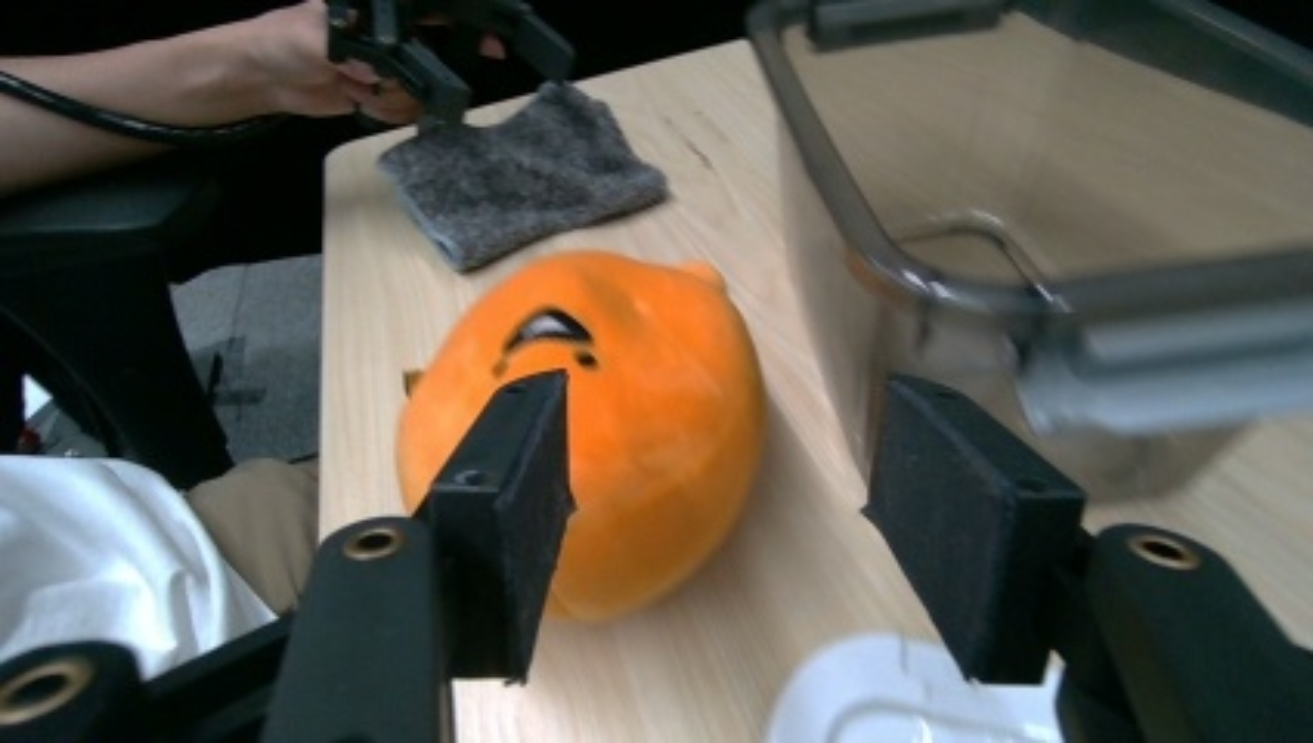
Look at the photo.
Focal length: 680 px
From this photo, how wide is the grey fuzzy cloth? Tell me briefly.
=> Looks like 5.5 inches.
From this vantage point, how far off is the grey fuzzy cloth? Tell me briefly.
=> Somewhere near 16.4 inches.
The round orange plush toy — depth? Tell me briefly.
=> 7.9 inches or so.
